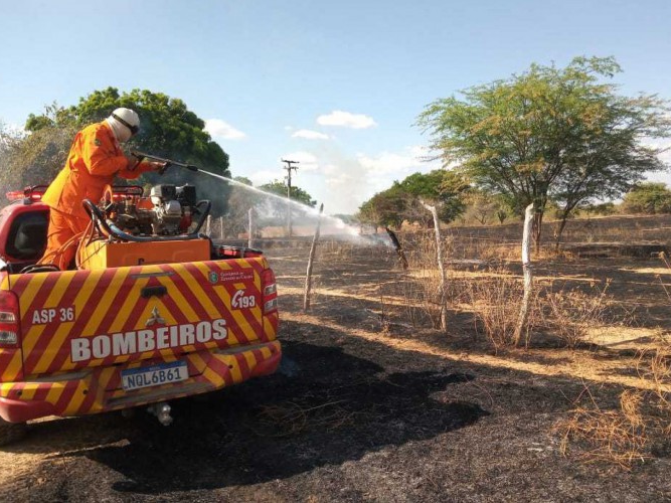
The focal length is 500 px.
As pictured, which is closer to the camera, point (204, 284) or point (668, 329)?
point (204, 284)

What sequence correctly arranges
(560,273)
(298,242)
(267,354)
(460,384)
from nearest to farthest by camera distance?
(267,354) < (460,384) < (560,273) < (298,242)

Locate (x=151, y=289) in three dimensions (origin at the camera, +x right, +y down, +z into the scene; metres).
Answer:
(-1.31, 0.27, 3.62)

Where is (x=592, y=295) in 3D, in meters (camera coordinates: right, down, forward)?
(5.26, 0.90, 10.21)

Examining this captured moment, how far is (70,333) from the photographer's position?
133 inches

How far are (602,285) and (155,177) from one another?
69.6 ft

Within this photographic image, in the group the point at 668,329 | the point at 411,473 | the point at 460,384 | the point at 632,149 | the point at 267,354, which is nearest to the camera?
the point at 411,473

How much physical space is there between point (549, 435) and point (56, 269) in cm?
404

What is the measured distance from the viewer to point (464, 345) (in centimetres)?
672

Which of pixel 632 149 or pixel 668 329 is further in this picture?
pixel 632 149

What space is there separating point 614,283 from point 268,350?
10620 millimetres

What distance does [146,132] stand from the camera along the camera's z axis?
28.9 meters

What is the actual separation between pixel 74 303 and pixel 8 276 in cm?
41

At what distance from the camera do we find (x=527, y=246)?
6.56 meters

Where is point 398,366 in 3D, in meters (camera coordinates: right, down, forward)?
(0.74, 1.35, 5.87)

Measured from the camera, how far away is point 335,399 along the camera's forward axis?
4900 millimetres

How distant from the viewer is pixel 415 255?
1319cm

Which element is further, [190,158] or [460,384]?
[190,158]

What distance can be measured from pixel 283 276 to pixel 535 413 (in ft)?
35.6

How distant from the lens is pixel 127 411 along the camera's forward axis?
176 inches

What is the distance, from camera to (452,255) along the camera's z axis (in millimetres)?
16813

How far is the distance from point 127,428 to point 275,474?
1.64 m

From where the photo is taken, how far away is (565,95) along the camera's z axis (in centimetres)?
1740
